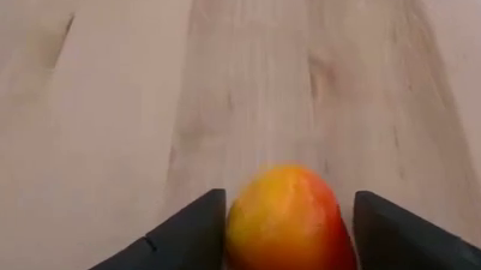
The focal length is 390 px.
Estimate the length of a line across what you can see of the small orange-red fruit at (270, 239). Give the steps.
Real size ≈ 2.8 cm
Endpoints: (226, 251), (343, 221)
Size in pixels = √((343 − 226)² + (251 − 221)²) = 121 px
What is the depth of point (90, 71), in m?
0.141
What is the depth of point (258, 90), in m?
0.138
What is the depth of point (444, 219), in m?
0.113
